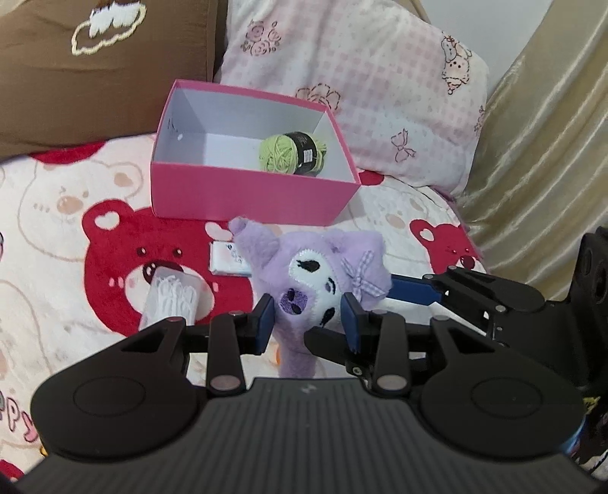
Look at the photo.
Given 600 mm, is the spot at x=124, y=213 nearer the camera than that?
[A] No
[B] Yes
B
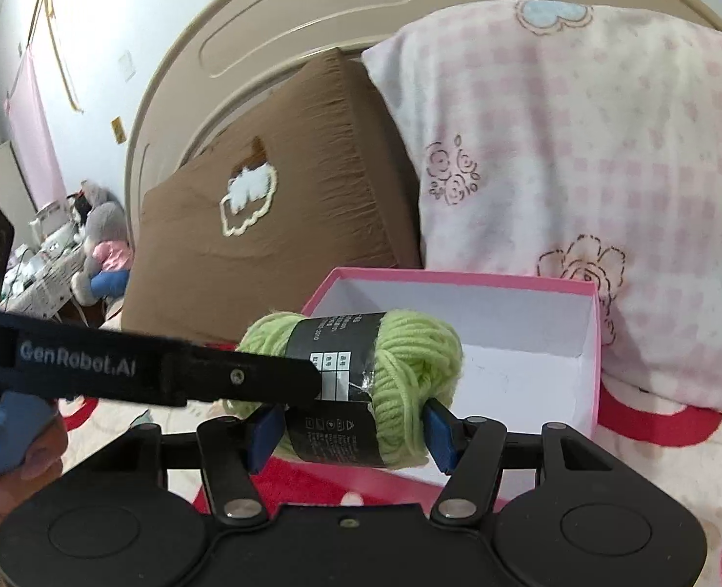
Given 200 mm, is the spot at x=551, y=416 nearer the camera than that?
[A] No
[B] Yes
A
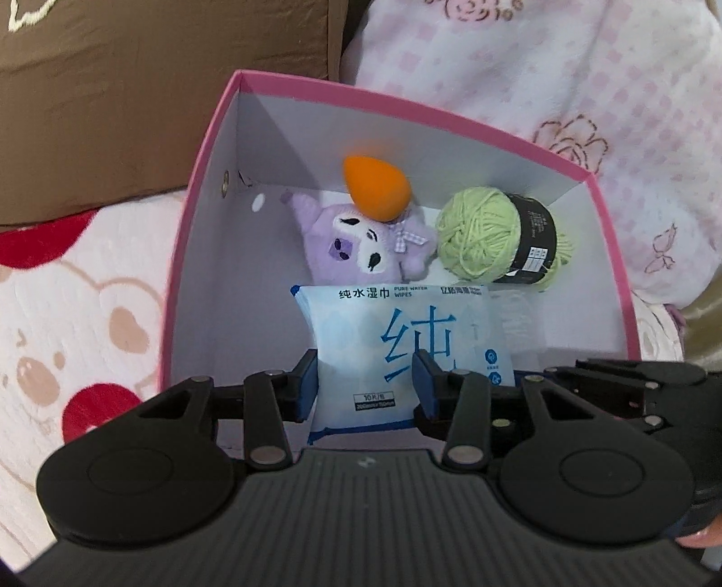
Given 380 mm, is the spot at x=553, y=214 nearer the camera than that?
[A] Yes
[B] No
A
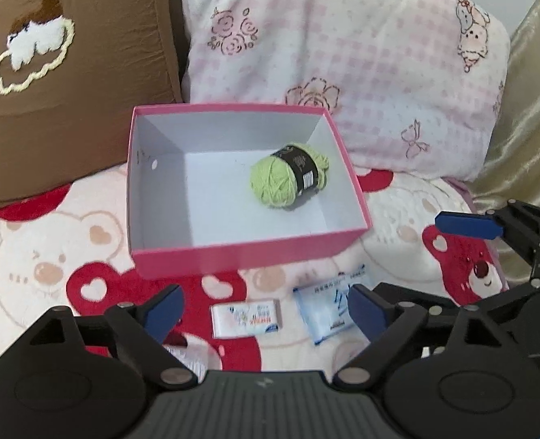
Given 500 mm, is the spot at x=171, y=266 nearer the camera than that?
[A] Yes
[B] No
A
